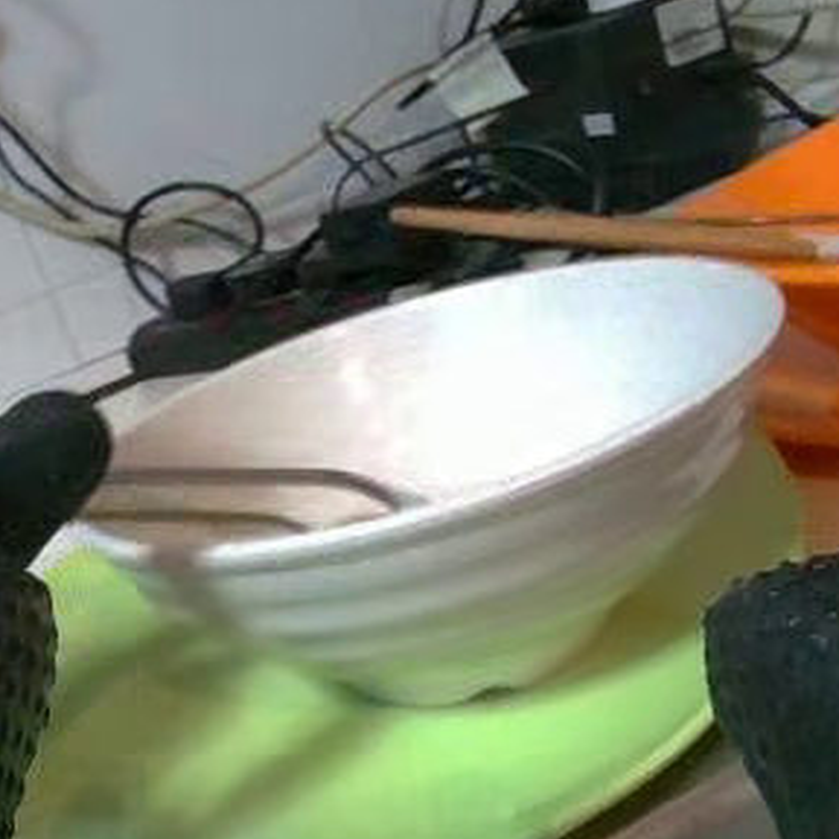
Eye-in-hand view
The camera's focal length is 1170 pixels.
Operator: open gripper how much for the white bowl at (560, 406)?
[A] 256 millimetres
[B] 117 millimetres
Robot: B
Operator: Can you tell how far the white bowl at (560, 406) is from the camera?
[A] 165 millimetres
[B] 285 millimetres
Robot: B
